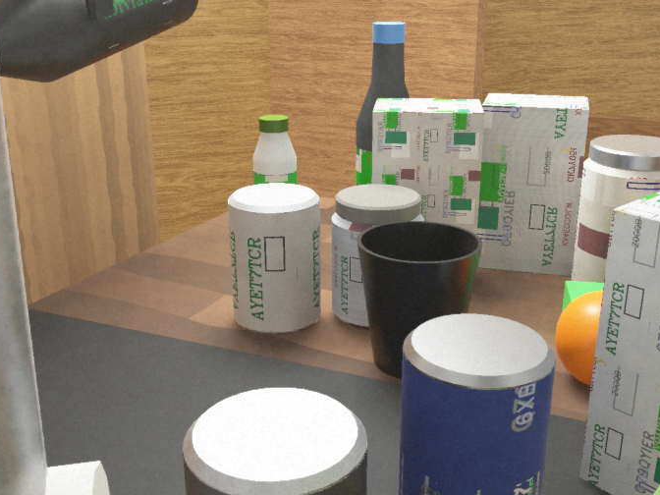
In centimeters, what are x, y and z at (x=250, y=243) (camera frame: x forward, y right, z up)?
(61.5, -6.2, 0.3)

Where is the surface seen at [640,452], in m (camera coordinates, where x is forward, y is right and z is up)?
(0.427, 0.168, -0.111)

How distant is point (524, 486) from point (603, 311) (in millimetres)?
106

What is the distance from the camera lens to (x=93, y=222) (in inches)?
41.52

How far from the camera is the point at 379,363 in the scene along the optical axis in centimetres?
58.6

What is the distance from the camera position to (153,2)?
2.255 feet

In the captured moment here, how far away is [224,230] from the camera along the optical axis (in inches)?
35.06

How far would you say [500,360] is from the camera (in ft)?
1.214

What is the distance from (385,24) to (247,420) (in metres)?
0.494

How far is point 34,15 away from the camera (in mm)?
583

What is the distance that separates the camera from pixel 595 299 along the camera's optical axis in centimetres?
54.8

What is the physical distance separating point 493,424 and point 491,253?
16.68 inches

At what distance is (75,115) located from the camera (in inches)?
39.18

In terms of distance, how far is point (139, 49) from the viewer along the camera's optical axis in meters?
1.080

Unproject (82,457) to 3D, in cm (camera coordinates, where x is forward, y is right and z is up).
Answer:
(48.6, -15.3, -12.9)

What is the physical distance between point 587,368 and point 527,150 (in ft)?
0.840
